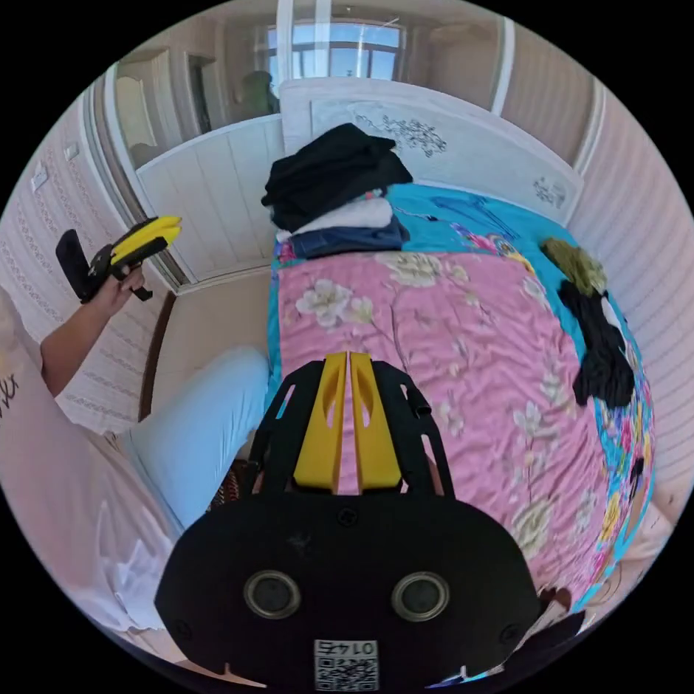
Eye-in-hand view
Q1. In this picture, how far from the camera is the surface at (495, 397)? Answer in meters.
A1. 0.376 m.

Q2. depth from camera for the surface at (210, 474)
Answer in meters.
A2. 0.299 m from the camera.

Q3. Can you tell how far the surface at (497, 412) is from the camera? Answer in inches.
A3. Approximately 14.3 in.

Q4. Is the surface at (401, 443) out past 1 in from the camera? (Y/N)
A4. Y.

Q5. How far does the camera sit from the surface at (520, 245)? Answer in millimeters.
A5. I'd estimate 659 mm.

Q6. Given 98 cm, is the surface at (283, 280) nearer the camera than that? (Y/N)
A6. Y.

